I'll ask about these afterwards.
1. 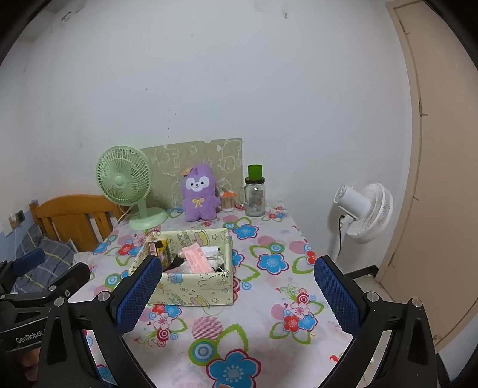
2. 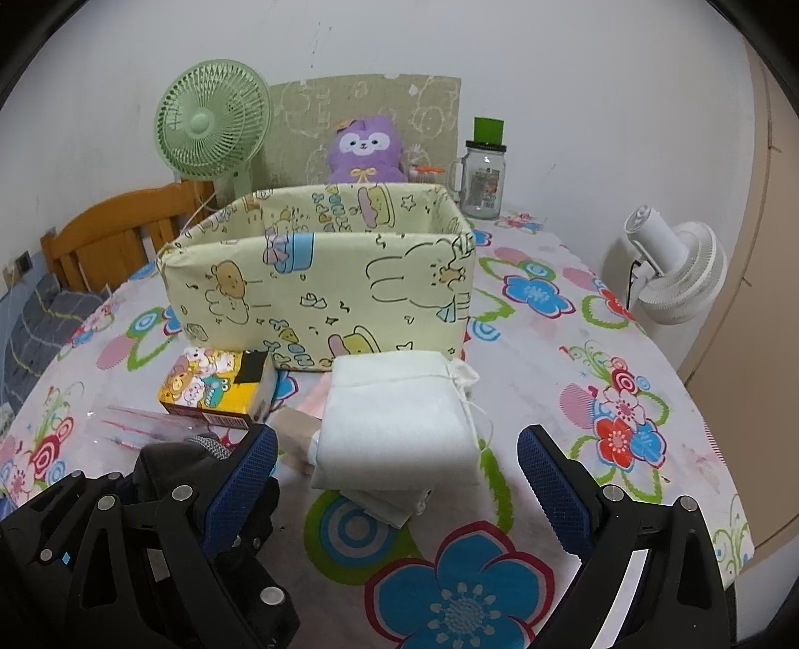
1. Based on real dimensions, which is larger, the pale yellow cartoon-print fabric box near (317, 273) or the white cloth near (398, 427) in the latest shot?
the pale yellow cartoon-print fabric box
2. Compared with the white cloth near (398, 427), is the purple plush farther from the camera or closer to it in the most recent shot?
farther
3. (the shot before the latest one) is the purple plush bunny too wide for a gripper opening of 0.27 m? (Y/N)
N
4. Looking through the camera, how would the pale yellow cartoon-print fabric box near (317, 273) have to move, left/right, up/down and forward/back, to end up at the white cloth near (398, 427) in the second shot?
right by 0.041 m; down by 0.071 m; back by 0.026 m
